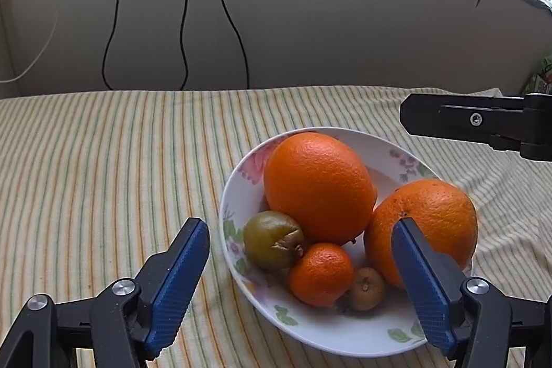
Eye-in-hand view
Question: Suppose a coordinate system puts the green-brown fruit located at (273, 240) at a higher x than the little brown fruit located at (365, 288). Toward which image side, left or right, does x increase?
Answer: left

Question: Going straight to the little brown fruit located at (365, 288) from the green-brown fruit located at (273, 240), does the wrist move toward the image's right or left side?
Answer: right

